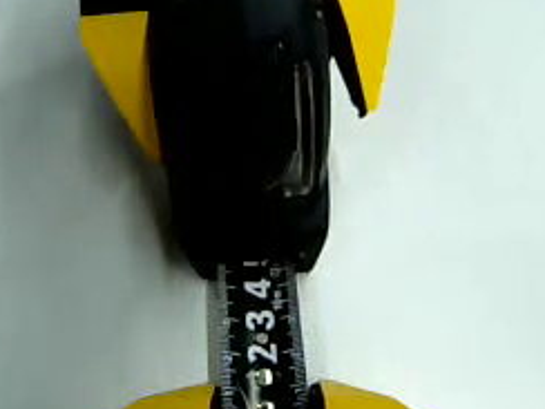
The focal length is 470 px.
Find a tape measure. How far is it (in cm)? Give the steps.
Position in the image: (253, 296)
Edge pixels: (220, 352), (303, 344)
Size in the image = √((303 - 220)² + (352 - 344)²) = 83 px
Real size ≈ 2.2 cm
Depth = focal length · real size / size in the image = 470 · 2.2 / 83 = 12.5 cm
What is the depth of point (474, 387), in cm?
12.3
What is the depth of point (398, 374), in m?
0.127
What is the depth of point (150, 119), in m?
0.140
